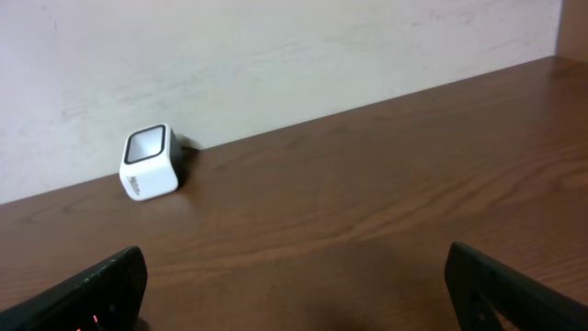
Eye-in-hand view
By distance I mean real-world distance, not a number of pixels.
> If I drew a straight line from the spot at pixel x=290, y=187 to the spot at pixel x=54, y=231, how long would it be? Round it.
roughly 16 inches
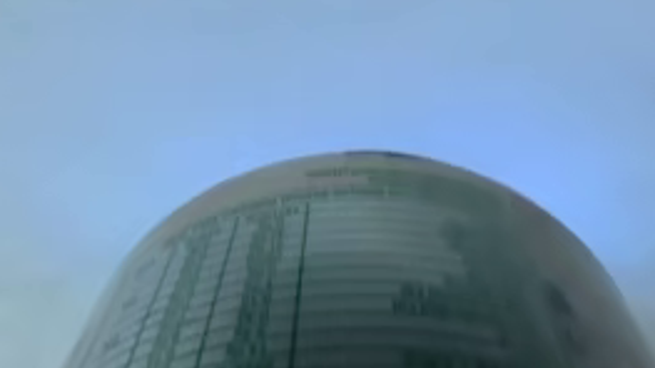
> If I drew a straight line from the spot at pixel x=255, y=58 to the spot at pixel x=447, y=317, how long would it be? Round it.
roughly 7 inches
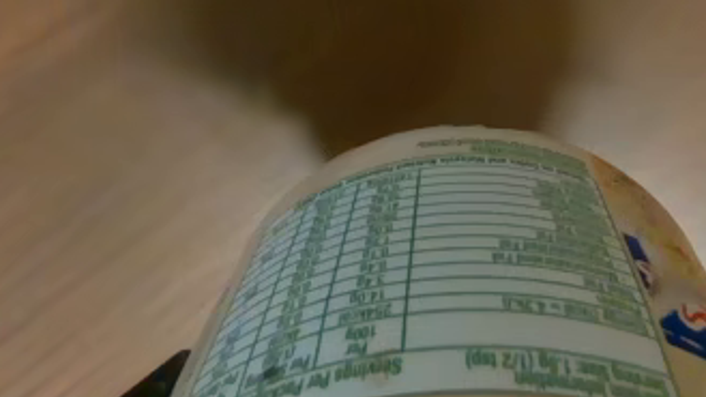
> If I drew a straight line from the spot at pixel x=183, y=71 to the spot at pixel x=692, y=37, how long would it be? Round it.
roughly 4 inches
